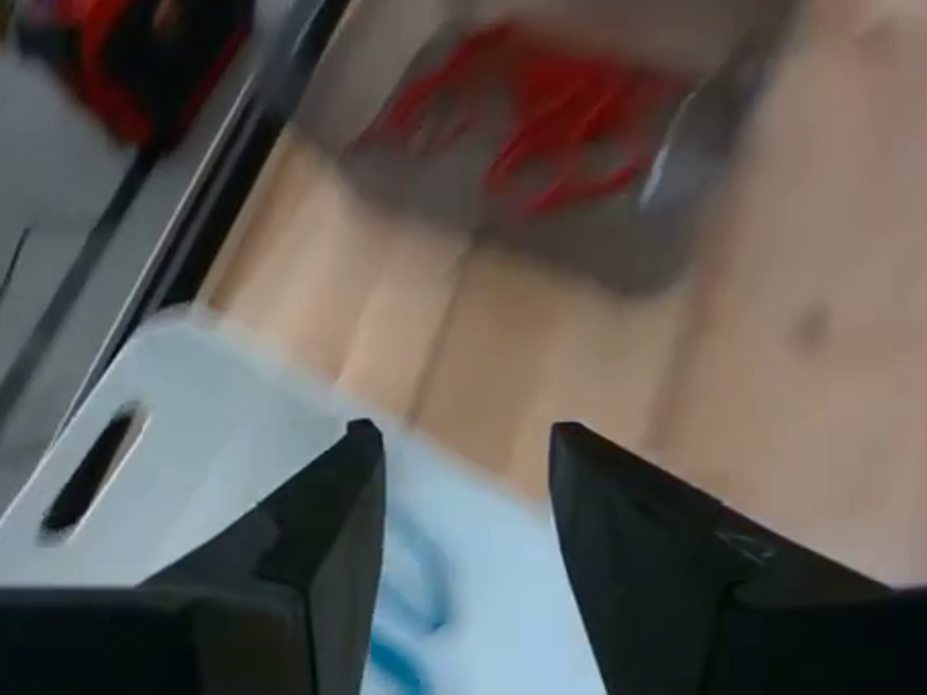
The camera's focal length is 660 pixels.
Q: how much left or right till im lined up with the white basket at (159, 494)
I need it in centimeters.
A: left 11.4
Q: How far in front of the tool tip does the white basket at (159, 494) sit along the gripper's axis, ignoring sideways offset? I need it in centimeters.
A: 13.8
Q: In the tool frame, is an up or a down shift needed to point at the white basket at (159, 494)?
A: down
